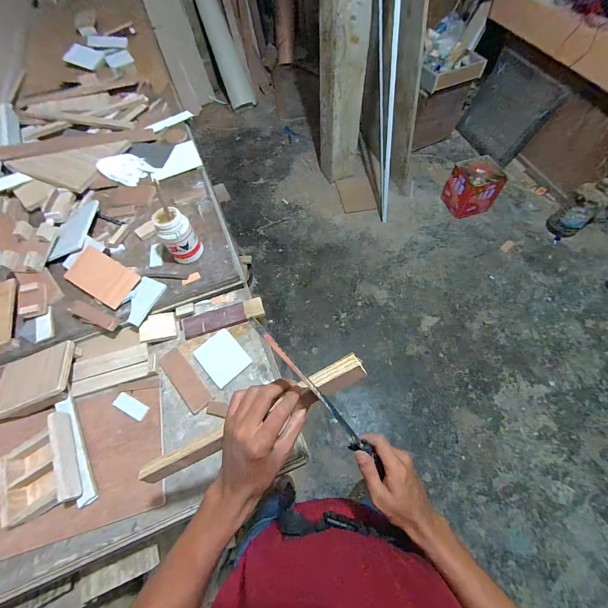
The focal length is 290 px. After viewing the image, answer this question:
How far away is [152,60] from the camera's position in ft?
4.262

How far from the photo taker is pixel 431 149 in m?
2.084

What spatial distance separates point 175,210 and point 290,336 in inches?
39.72

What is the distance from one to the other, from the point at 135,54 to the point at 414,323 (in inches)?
72.99

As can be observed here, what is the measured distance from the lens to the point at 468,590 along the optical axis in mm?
308

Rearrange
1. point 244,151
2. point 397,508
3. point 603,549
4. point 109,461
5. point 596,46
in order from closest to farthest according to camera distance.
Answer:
point 397,508, point 109,461, point 603,549, point 596,46, point 244,151

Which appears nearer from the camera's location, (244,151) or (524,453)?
(524,453)

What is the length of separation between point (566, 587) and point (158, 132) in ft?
7.147

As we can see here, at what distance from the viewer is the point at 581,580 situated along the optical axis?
1.026m

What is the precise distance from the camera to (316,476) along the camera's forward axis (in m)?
1.245

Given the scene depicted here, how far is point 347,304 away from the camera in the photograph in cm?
160.4

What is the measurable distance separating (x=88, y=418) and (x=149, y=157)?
0.799m

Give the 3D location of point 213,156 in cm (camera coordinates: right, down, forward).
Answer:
(-71.8, -117.7, 228.2)

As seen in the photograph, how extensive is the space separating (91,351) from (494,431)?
1.563m

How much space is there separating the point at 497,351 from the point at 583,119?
4.693ft

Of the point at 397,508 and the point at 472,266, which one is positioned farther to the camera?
the point at 472,266

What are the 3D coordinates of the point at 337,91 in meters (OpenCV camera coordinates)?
(0.184, -1.184, 1.592)

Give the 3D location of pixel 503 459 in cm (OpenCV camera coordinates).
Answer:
(85.2, 66.5, 122.3)

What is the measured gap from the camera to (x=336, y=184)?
203.0cm

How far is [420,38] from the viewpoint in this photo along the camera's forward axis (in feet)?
3.989

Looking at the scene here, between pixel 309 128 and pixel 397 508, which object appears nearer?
pixel 397 508

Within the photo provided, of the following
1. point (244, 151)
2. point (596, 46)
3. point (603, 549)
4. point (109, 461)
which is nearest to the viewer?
point (109, 461)

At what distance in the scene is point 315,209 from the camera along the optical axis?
1965 mm
